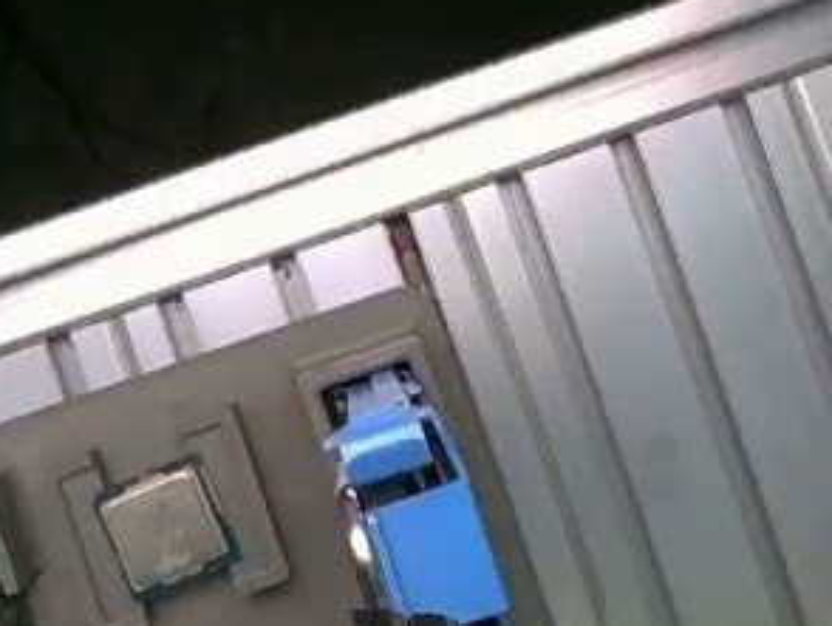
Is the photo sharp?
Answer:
No, it looks soft and somewhat blurry.
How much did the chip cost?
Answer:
I can't tell the chip's price from a photo.
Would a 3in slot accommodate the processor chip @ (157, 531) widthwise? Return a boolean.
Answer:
True
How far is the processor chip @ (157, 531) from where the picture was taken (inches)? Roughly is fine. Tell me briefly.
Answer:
It's about 14in away.
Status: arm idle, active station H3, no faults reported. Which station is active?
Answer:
Station H3
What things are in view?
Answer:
A processor chip, a grey holder, a blue object and a ridged metal surface.
